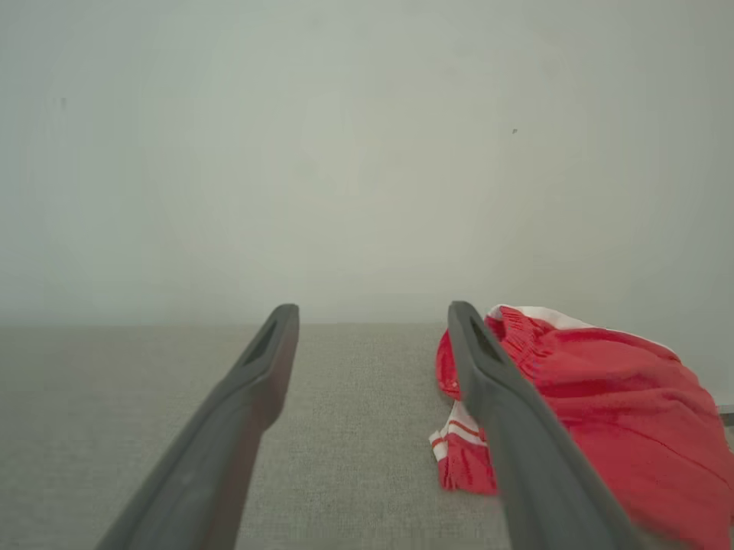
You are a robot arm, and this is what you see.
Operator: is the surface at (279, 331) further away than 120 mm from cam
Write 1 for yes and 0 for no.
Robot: 0
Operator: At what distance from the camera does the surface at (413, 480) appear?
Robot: 237 mm
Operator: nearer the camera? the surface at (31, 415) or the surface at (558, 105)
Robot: The surface at (31, 415)
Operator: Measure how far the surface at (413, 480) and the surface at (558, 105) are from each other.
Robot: 480 mm
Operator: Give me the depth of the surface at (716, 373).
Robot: 614 mm
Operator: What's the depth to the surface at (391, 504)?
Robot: 222 mm
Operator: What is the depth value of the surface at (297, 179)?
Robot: 525 mm
